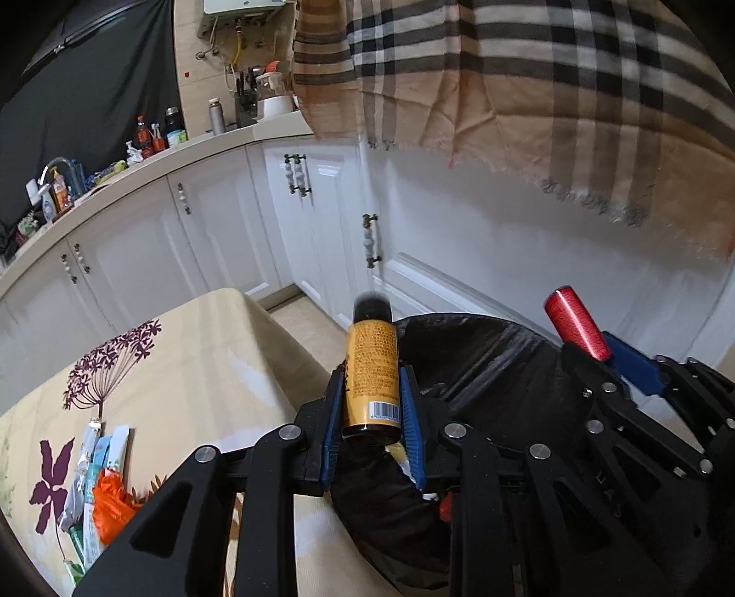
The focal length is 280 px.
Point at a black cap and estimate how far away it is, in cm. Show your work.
Position in the image: (371, 305)
Edge pixels: (354, 307), (390, 307)
Size in the image = 390 - 354 = 36 px
Actual size ~ 1.8 cm
Distance = focal length * actual size / size in the image = 280 * 1.8 / 36 = 14.0 cm
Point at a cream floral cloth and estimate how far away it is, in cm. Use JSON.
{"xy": [215, 374], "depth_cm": 18.3}
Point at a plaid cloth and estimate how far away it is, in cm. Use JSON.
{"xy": [458, 94], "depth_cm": 20.9}
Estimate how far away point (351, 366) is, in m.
0.12
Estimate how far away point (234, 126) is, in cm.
107.3
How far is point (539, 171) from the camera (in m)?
0.20
